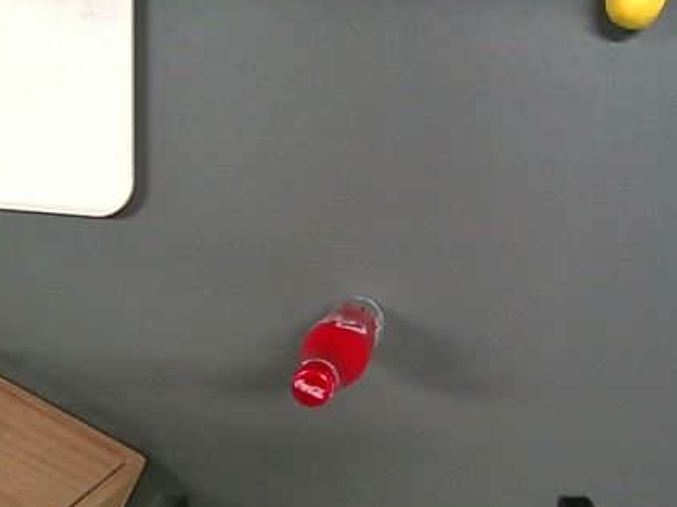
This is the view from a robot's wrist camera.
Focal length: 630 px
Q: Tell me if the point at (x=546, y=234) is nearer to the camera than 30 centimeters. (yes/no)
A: No.
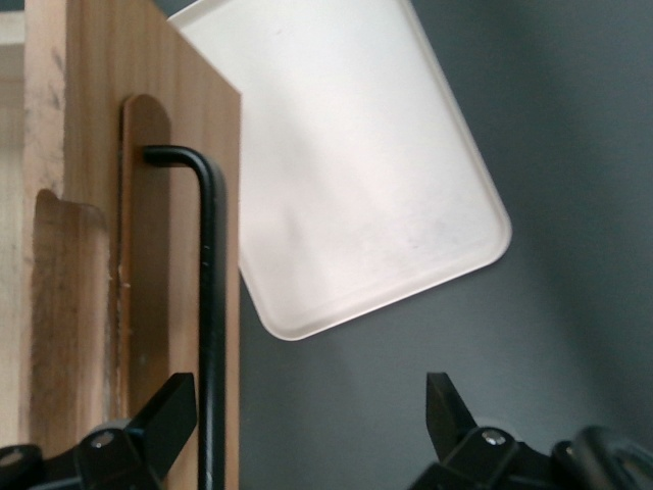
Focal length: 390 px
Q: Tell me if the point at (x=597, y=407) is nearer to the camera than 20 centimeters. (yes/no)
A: No.
